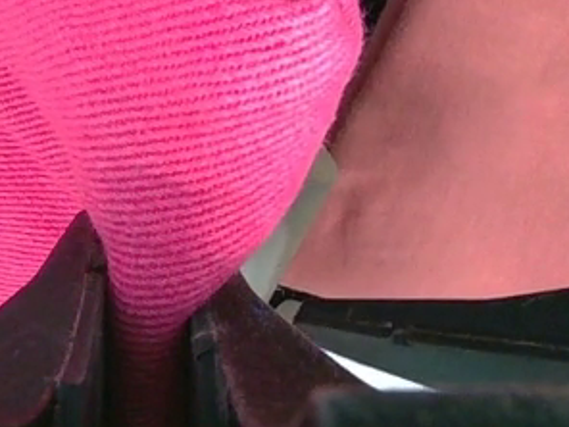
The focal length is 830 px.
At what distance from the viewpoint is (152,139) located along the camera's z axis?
0.092 m

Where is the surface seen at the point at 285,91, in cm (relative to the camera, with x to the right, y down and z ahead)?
(0.0, -1.3, 9.0)

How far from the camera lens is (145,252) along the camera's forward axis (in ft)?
0.332

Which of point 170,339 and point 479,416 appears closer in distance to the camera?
point 479,416

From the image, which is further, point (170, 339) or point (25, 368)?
point (170, 339)

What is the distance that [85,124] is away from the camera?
0.309 feet

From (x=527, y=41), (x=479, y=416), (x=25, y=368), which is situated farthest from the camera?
(x=527, y=41)

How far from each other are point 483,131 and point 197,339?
16.1 cm

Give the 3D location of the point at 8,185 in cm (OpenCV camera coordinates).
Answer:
(-5.8, -0.6, 16.9)

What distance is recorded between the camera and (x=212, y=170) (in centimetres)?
9.3

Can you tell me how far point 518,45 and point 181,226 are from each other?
15.2cm

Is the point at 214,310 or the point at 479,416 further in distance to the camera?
the point at 214,310

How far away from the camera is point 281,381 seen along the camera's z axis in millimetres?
81

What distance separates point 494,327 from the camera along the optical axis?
147mm

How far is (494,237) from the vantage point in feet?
0.860

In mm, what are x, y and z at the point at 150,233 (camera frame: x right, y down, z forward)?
(-16, 2, 99)

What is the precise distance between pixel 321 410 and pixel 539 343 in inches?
4.35

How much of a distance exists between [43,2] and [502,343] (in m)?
0.093

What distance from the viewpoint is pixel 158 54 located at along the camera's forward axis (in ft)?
0.289

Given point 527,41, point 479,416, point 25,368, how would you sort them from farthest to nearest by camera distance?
point 527,41
point 25,368
point 479,416

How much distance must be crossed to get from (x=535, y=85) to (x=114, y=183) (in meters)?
0.165

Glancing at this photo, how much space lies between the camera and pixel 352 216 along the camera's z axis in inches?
9.67

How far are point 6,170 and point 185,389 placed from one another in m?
0.077
